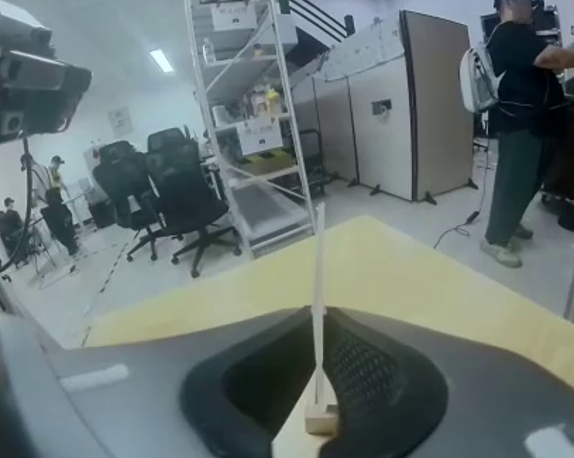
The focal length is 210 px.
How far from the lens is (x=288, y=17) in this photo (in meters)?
2.779

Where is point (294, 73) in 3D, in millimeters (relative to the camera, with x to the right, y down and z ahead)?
(46, -2659, 3119)

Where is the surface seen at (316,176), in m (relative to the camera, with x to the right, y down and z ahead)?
(0.373, -0.672, 2.661)

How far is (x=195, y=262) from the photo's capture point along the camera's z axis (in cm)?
177.6

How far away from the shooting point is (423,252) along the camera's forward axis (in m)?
0.315

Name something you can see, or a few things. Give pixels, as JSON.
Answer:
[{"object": "small wooden holder", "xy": [322, 420]}]

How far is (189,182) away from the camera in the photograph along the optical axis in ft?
6.110

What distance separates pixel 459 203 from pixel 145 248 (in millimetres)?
3478

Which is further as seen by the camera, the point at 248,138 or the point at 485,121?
the point at 485,121

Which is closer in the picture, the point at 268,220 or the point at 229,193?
the point at 229,193

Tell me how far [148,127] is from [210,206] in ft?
11.643

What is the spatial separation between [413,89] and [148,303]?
6.880ft

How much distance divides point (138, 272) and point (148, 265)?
0.403 ft

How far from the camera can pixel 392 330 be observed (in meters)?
0.076

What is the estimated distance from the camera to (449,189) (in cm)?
187.3

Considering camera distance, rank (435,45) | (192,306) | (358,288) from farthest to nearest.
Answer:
(435,45) > (192,306) > (358,288)

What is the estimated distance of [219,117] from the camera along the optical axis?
1.368 meters

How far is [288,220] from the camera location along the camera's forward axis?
1.855 metres
